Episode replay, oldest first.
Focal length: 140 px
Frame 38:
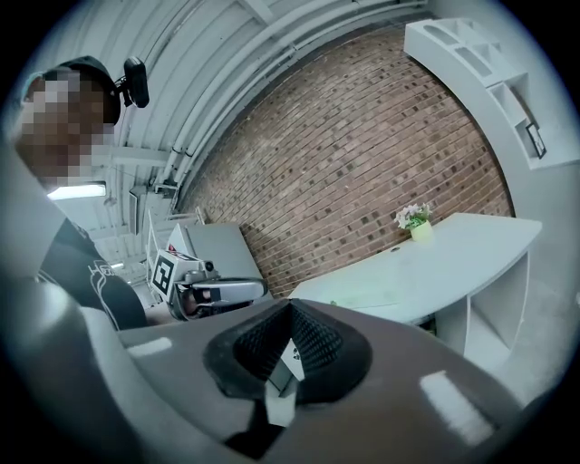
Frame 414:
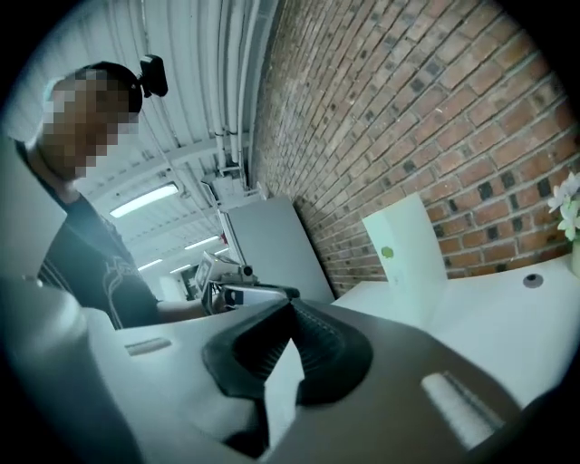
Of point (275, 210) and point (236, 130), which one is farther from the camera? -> point (236, 130)
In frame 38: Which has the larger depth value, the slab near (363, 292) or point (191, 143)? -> point (191, 143)
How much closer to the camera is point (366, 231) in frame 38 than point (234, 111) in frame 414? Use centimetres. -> 20.8 cm
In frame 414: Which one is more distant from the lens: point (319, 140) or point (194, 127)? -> point (194, 127)
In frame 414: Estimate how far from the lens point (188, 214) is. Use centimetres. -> about 298.2 cm
